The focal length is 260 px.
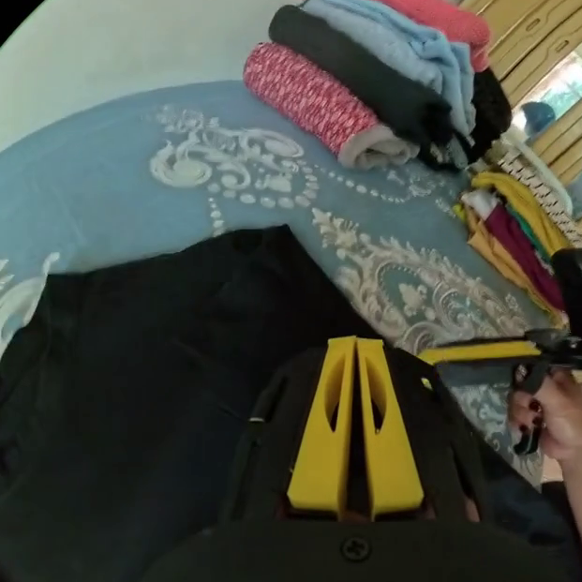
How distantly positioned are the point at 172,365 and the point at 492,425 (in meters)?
0.341

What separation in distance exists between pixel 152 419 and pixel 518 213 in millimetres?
664

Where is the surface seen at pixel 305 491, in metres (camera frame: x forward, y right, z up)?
(0.055, 0.001, -0.050)

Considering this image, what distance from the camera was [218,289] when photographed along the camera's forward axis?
0.724ft

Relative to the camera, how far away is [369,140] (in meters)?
0.375

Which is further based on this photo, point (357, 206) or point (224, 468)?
point (357, 206)

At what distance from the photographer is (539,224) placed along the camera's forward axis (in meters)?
0.378

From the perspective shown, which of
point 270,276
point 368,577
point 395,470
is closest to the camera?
point 368,577

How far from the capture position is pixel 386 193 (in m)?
0.437

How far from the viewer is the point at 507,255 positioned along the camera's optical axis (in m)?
0.431

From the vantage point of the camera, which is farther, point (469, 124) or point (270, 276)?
point (469, 124)

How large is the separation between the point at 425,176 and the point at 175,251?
1.900ft

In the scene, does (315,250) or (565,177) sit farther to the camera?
(565,177)

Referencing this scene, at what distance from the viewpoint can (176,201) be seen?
0.287m

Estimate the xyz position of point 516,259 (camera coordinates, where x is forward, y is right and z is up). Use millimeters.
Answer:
(422, 457, 95)

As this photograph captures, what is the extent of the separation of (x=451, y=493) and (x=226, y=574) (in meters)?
0.058

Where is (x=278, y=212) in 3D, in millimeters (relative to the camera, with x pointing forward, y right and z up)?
(321, -17, 95)

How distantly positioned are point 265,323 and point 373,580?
18.9 centimetres

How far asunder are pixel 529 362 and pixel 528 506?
0.223 metres

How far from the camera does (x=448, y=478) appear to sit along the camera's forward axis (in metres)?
0.048

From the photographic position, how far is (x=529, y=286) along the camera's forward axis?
421mm

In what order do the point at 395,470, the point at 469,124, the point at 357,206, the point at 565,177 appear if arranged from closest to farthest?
the point at 395,470
the point at 357,206
the point at 469,124
the point at 565,177

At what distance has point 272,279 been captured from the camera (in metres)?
0.239
